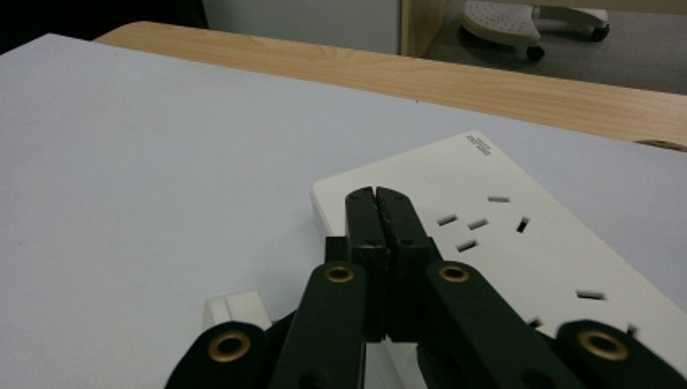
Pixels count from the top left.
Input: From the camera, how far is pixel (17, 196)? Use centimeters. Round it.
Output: 20 cm.
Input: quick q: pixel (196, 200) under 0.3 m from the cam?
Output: Yes.
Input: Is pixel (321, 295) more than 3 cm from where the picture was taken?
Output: Yes.
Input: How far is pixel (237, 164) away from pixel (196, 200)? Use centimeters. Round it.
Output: 3 cm.
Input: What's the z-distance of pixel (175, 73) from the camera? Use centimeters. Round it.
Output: 29 cm.
